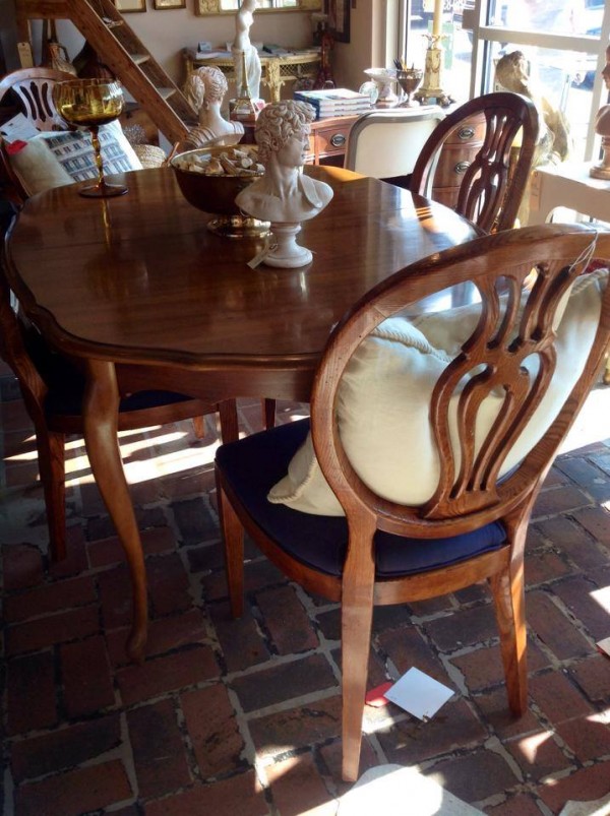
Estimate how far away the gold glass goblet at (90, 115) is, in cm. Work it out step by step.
Edge pixels: (89, 78), (93, 198)
Real size ≈ 30.7 cm
Size in the image = sqrt((93 - 89)^2 + (198 - 78)^2) = 120 px
Focal length ≈ 720 px
Distance = focal length * real size / size in the image = 720 * 30.7 / 120 = 184.2 cm
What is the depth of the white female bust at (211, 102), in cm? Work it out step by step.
Edge pixels: (215, 66), (215, 145)
Real size ≈ 26.8 cm
Size in the image = 145 - 66 = 79 px
Distance = focal length * real size / size in the image = 720 * 26.8 / 79 = 244.3 cm
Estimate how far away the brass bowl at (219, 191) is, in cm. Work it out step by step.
Edge pixels: (171, 167), (261, 167)
Real size ≈ 20.1 cm
Size in the image = 261 - 171 = 90 px
Distance = focal length * real size / size in the image = 720 * 20.1 / 90 = 160.8 cm
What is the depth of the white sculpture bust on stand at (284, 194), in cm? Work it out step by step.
Edge pixels: (298, 101), (254, 269)
Real size ≈ 32.2 cm
Size in the image = sqrt((298 - 254)^2 + (269 - 101)^2) = 174 px
Distance = focal length * real size / size in the image = 720 * 32.2 / 174 = 133.2 cm
